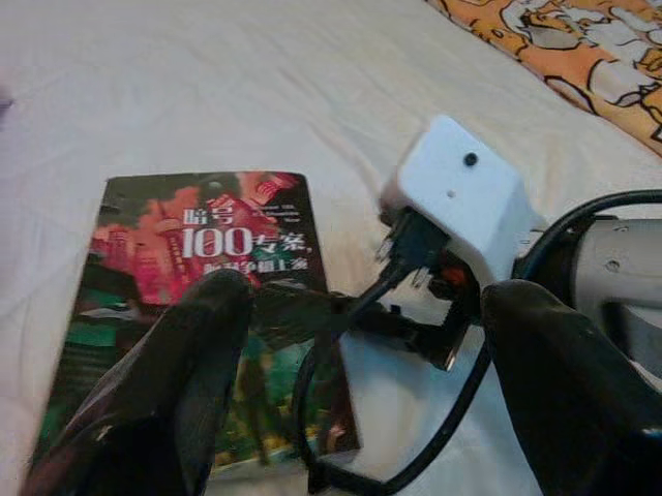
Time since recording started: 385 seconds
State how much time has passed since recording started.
385 seconds have passed since recording started.
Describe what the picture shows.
Two dark gripper fingers reach over a white sheet where a colourful book with Chinese text lies beside a white boxy device and a black cable, with orange patterned fabric in the top corner.
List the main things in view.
book, white boxy device, black cable with plug, gripper fingers, white sheet, orange patterned fabric
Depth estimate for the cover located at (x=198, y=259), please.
24.2 centimetres
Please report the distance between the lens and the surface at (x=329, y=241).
29.5 centimetres
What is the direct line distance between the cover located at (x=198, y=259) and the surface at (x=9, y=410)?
10.8 centimetres
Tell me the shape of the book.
The book is rectangular.
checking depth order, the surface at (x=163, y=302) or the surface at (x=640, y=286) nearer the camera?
the surface at (x=640, y=286)
